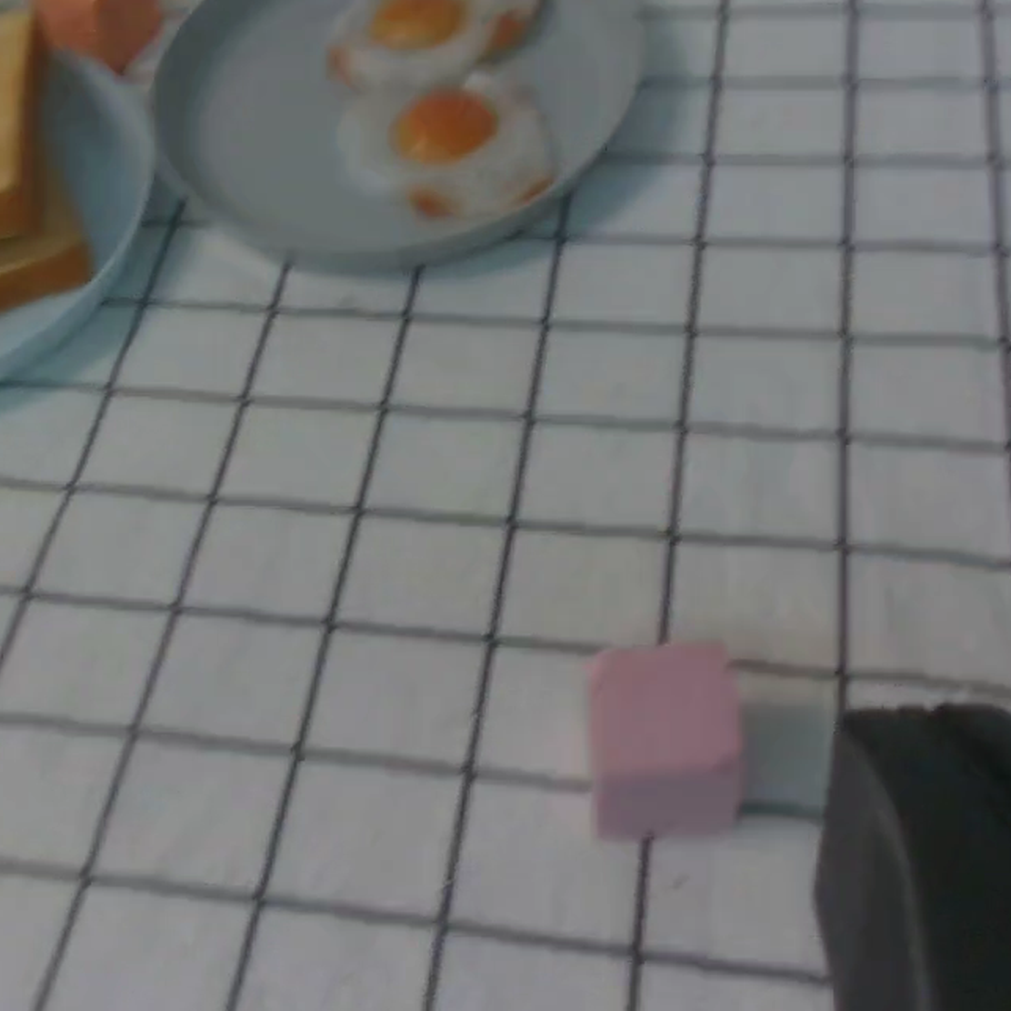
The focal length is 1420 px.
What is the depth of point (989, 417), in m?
0.43
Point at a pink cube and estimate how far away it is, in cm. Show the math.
Position in the image: (662, 691)
Endpoints: (659, 646), (671, 831)
Size in pixels = √((671 − 659)² + (831 − 646)²) = 185 px
True size ≈ 4.7 cm
Distance = focal length × true size / size in pixels = 1420 × 4.7 / 185 = 36.1 cm
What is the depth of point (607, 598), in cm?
41.4
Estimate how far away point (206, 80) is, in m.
0.57
